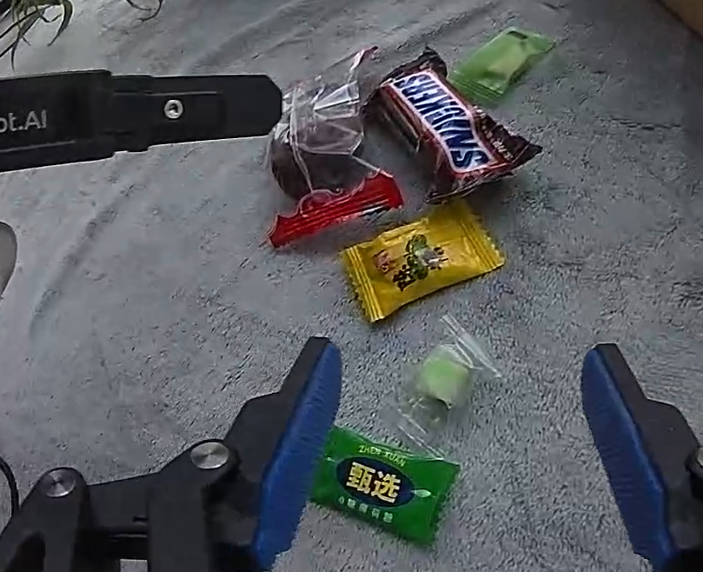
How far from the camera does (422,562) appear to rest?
134 millimetres

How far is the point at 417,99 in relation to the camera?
183 mm

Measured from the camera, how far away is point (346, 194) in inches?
7.12

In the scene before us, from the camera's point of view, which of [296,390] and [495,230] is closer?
[296,390]

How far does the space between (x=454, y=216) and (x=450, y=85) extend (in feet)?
0.168

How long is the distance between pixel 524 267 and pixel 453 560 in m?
0.090

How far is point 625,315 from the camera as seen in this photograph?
0.459 feet

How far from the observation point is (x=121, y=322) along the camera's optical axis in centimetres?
21.5

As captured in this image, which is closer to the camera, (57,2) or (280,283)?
(280,283)

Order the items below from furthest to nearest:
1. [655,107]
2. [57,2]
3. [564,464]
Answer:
[57,2] → [655,107] → [564,464]

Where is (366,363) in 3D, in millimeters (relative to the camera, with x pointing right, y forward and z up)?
(4, 166, -24)

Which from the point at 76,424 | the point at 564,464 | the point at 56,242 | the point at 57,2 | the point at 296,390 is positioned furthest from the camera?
the point at 57,2

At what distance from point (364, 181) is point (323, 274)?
3.5 centimetres

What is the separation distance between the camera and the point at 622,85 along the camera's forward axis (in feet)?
0.564

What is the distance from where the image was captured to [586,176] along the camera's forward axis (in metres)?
0.163

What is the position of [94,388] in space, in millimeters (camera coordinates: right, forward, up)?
(-109, 205, -45)

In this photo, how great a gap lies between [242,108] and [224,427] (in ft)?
0.336

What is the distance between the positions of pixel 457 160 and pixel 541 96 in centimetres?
5.1

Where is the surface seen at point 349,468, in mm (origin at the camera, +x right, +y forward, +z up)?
(-2, 149, -52)

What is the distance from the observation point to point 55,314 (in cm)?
23.5

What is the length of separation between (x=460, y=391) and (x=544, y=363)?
0.083 ft

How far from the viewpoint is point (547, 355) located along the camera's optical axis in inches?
5.71

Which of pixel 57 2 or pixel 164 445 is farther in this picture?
pixel 57 2
